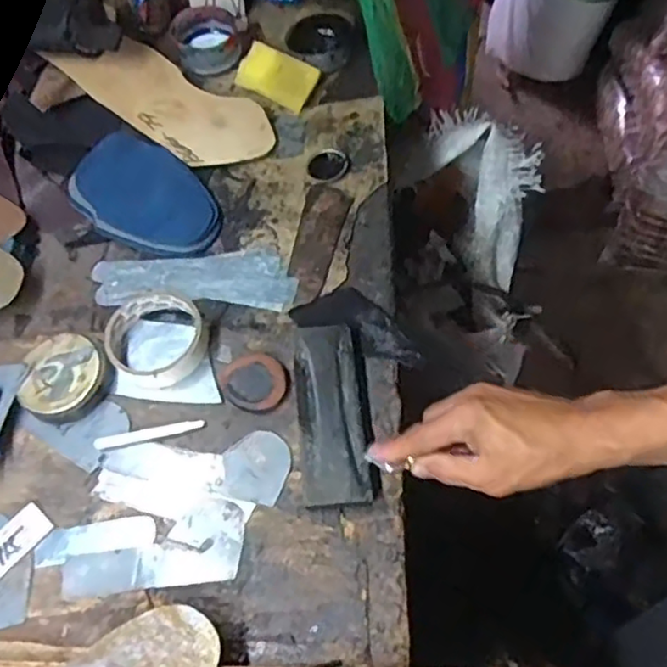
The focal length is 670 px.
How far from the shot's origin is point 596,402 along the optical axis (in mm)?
443

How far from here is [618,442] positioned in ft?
1.376

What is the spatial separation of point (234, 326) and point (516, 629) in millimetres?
929

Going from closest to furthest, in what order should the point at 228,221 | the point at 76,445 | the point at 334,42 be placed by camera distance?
the point at 76,445 < the point at 228,221 < the point at 334,42

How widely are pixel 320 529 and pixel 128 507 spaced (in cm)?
15.6

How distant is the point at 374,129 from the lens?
0.701 metres

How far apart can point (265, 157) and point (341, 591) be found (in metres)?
0.447

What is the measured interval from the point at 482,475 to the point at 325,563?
133 millimetres

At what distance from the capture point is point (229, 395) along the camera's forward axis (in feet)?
1.831

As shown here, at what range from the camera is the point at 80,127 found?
0.703 m

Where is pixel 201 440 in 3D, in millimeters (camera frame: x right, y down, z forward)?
(-108, 88, 548)

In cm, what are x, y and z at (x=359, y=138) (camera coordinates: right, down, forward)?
(2.7, -20.5, 70.4)

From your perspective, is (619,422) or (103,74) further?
(103,74)

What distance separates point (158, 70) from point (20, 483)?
17.42 inches

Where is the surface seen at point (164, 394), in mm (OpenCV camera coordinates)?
(-144, 52, 570)

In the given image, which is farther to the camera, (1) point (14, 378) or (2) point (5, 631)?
(1) point (14, 378)

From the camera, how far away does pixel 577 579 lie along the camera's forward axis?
1269mm

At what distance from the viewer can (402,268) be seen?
96.1 cm

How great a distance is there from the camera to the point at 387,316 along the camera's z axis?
585 millimetres

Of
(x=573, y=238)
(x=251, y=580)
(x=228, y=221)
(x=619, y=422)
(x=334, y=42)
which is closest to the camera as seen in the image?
(x=619, y=422)

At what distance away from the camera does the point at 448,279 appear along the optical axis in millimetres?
920

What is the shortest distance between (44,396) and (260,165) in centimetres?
32.0
